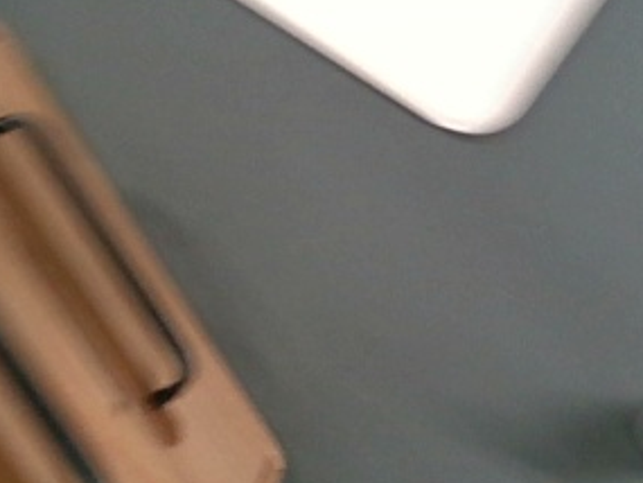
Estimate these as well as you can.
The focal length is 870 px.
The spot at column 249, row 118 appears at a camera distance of fifty-six centimetres.
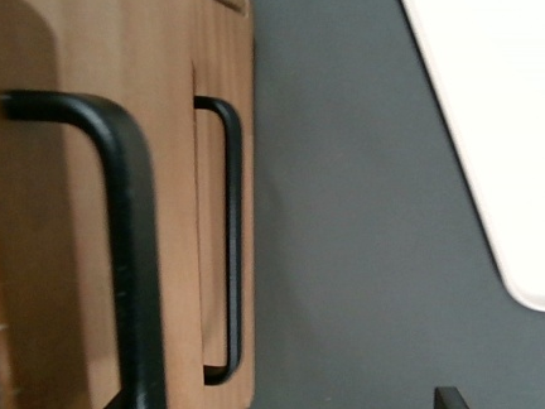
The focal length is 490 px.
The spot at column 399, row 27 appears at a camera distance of thirty-six centimetres.
